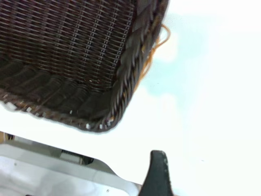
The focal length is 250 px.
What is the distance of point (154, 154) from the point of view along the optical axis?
11.8 centimetres

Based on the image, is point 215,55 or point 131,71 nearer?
point 131,71

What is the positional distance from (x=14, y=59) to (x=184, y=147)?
1.095ft

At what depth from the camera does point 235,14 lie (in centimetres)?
38.2

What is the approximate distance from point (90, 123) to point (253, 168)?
322 millimetres

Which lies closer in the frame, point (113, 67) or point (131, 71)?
point (131, 71)

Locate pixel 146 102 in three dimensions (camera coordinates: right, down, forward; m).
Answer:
(0.032, 0.005, 0.436)

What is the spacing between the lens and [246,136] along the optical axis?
0.439 m

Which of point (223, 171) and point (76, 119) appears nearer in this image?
point (76, 119)

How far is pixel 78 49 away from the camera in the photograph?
0.410 metres

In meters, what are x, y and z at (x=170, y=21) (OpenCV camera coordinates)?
(0.067, -0.124, 0.393)

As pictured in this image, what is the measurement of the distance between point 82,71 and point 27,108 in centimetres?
12.7

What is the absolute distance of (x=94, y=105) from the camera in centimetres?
36.5

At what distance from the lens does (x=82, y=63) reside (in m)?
0.415

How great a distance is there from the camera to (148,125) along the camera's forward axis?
1.471 feet

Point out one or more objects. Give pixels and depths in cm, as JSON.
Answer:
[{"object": "brown basket", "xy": [136, 53], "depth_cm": 27.9}]

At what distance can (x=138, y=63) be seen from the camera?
28.1 centimetres

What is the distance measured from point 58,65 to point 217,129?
297mm
